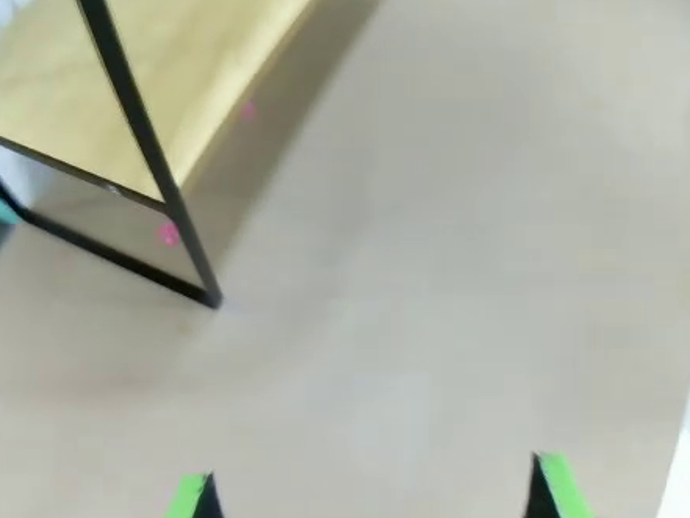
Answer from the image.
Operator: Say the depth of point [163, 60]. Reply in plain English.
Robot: Somewhere near 314 mm.
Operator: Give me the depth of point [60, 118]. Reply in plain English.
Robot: Around 296 mm.
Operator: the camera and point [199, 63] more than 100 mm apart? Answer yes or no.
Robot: Yes
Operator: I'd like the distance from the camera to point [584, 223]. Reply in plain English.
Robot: 472 mm or so.
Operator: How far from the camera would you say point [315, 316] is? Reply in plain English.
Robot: 425 mm or so.
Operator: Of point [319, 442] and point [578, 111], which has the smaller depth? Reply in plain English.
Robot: It's point [319, 442].
